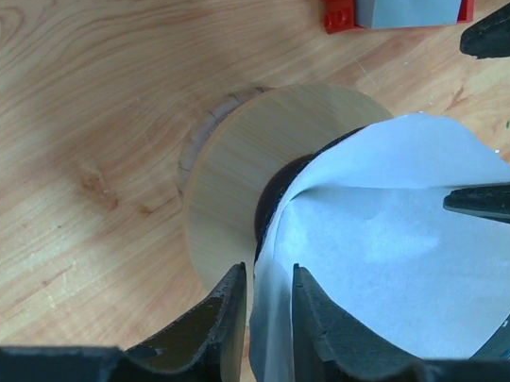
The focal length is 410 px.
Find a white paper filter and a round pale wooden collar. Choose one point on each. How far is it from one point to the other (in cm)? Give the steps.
White paper filter: at (425, 268), depth ~ 16.6 cm
Round pale wooden collar: at (278, 128), depth ~ 17.0 cm
Offset across the image ~ 8.3 cm
Depth offset = 17.0 - 16.6 = 0.4 cm
Total distance = sqrt(offset across the image**2 + depth offset**2) = sqrt(8.3**2 + 0.4**2) = 8.3 cm
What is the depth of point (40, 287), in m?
0.256
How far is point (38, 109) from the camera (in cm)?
22.8
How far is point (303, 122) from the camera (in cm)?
17.3
